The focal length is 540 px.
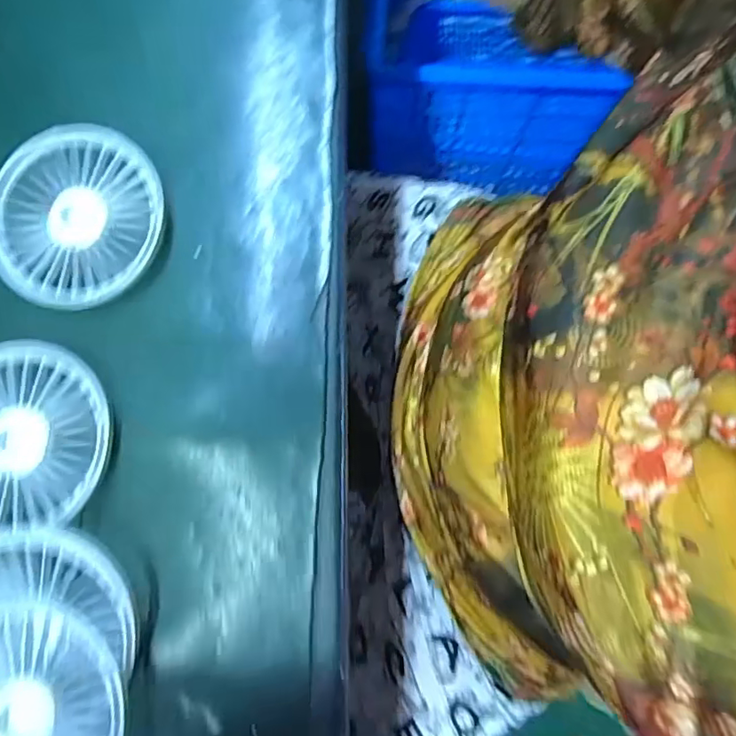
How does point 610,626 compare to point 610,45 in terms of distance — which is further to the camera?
point 610,45

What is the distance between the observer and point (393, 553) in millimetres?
460

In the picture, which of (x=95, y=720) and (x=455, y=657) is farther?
(x=455, y=657)

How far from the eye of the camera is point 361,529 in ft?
1.634

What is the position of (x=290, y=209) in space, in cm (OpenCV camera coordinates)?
(-4.1, -8.4, 28.4)

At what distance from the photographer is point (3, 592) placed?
0.235m

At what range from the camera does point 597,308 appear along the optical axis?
0.223 metres

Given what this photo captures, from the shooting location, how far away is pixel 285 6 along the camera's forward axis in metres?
0.301

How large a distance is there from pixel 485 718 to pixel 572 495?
0.281m

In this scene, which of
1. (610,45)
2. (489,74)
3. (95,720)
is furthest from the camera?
(489,74)

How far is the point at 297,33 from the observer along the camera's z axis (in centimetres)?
29.8

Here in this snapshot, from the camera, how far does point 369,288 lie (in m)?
0.498

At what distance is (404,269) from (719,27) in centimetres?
28.7

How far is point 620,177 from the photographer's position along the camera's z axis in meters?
0.216

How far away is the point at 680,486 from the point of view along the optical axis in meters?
0.196

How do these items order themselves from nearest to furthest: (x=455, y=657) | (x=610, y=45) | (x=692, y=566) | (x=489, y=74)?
1. (x=692, y=566)
2. (x=610, y=45)
3. (x=455, y=657)
4. (x=489, y=74)

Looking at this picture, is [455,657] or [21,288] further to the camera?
[455,657]

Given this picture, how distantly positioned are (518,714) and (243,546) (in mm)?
282

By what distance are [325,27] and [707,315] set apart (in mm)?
248

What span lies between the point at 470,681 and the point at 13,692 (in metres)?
0.300

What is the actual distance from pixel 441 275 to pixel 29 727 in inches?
14.73

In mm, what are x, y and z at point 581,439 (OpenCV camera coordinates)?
(84, 28, 221)

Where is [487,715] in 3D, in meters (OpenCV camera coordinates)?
(0.086, 0.252, 0.411)
